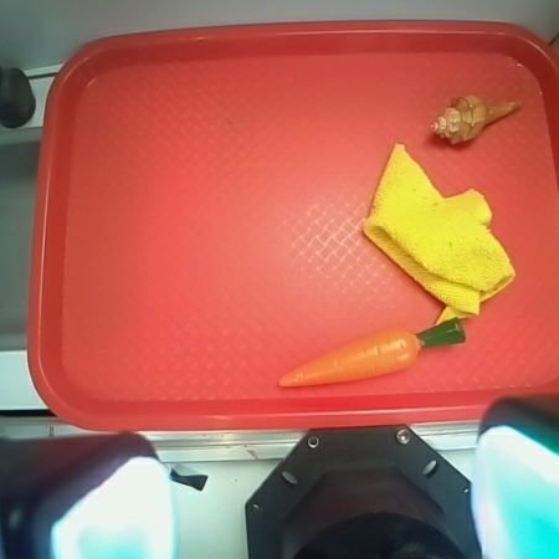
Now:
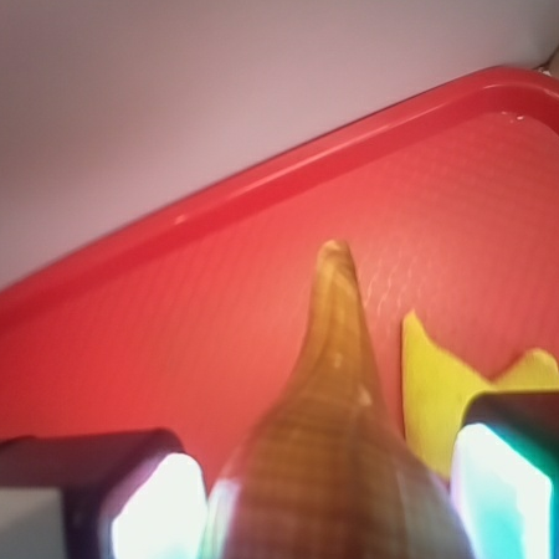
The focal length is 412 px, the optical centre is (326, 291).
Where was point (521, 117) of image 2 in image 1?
[519, 64]
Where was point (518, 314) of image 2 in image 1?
[471, 180]
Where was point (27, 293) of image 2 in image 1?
[146, 44]
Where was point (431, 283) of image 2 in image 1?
[421, 139]
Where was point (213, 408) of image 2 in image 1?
[244, 163]
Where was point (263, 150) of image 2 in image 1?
[346, 11]
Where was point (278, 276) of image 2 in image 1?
[323, 97]
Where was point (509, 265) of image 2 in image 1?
[477, 148]
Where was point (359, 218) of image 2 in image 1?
[390, 82]
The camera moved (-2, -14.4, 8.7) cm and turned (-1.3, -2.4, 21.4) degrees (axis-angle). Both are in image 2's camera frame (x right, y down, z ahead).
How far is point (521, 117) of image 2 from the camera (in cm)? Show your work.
Match in image 1: (519, 64)
Lens distortion: too large to triangulate
Depth by eye ≈ 23.0 cm
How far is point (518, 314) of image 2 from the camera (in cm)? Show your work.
Match in image 1: (471, 180)
Lens distortion: small
Without the rotation = (471, 180) rotated by (1.3, 2.4, -21.4) degrees = (438, 119)
Shift in y = 119 - 314 = -195 px
Pixels from centre = 119 - 291 = -172 px
Depth = (focal length · move down - pixels from centre · move ahead) / shift = (412 · (-14.4) - (-172) · 8.7) / (-195) = (-5932.8 - (-1496.4)) / (-195) = -4436.4 / (-195) = 22.8 cm
